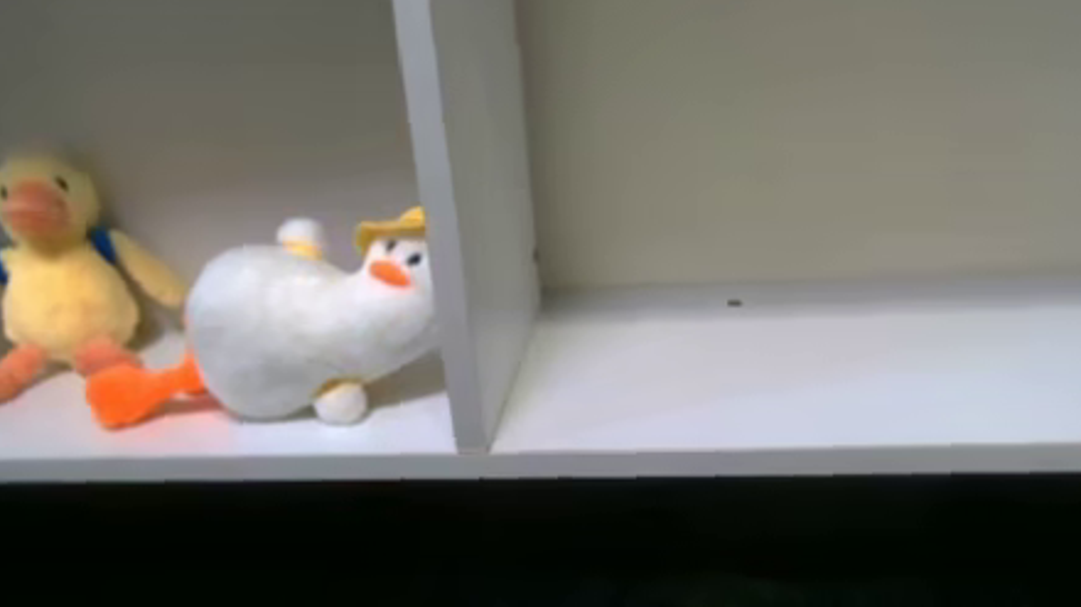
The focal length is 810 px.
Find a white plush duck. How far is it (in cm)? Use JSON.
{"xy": [303, 330], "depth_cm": 33.3}
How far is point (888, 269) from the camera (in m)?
0.477
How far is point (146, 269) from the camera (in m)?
0.457
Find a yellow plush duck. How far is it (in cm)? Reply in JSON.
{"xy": [70, 308], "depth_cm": 42.1}
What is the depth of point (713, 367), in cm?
37.9
